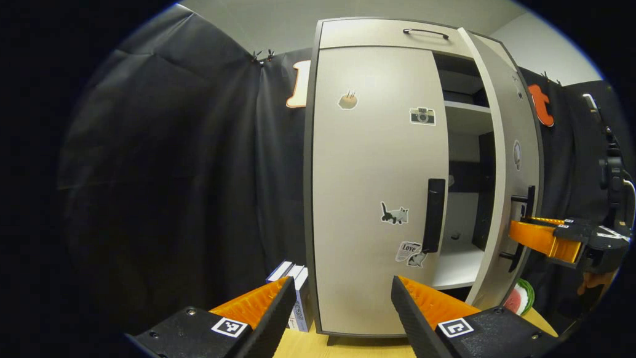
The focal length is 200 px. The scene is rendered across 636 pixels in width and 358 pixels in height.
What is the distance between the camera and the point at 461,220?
1.719 feet

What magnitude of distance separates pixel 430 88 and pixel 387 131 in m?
0.139

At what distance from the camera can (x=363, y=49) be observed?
1.098 ft

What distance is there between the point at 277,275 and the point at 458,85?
0.895 metres

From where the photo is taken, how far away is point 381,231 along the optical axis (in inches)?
12.96

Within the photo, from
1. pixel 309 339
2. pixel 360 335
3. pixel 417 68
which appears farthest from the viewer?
pixel 309 339

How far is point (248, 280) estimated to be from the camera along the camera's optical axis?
72.6cm

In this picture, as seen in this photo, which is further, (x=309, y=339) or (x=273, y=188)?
(x=273, y=188)

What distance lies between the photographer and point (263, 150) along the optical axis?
0.871m

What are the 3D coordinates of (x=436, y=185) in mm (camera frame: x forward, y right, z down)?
(267, 184, 10)

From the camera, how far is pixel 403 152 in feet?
1.034

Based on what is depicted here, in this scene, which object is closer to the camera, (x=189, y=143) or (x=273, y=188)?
(x=189, y=143)

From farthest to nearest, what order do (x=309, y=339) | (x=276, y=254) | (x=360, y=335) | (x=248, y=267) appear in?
1. (x=276, y=254)
2. (x=248, y=267)
3. (x=309, y=339)
4. (x=360, y=335)

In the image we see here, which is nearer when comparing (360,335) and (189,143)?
(360,335)

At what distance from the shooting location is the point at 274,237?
0.856m

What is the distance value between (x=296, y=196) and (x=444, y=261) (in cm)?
62.8

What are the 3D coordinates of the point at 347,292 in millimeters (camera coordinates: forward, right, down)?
(355, 56, 278)

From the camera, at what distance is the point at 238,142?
767 millimetres

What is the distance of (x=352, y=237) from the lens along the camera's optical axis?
1.135 ft

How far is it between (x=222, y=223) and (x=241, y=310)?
2.165ft

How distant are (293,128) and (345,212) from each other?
60.8cm

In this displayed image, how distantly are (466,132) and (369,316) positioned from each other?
67.6cm

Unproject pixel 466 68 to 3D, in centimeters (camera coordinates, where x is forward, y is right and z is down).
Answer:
(32.7, 36.8, -34.6)
